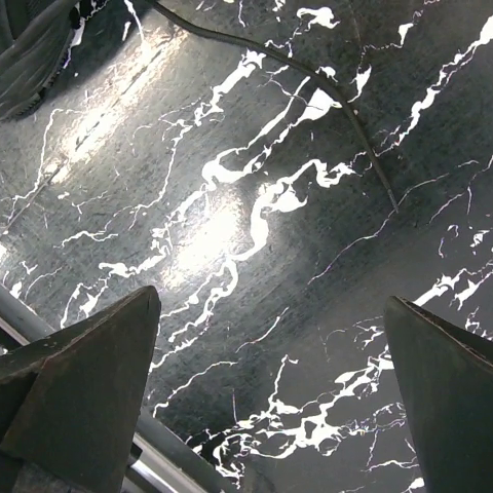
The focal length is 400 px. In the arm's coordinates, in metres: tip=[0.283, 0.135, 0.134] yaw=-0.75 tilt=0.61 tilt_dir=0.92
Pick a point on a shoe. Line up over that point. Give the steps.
Shoe: at (4, 48)
Spot straight below the gripper: (282, 230)
Gap right in the image ~ -0.137 m
Gap up in the image ~ 0.105 m
Image right, in the arm's axes = (cos(yaw), sin(yaw)) = (cos(-0.75), sin(-0.75)) = (0.732, -0.682)
Image up, in the arm's axes = (-sin(yaw), cos(yaw)) = (0.682, 0.732)
Move = gap right * image right + gap up * image up = -0.137 * (0.732, -0.682) + 0.105 * (0.682, 0.732) = (-0.029, 0.170) m
Goal = tip + move = (0.283, 0.135) + (-0.029, 0.170) = (0.254, 0.305) m
Distance to move = sqrt((-0.029)**2 + 0.170**2) = 0.172 m
Lined up to begin with (within 0.02 m)? 0.172 >= 0.02, so no
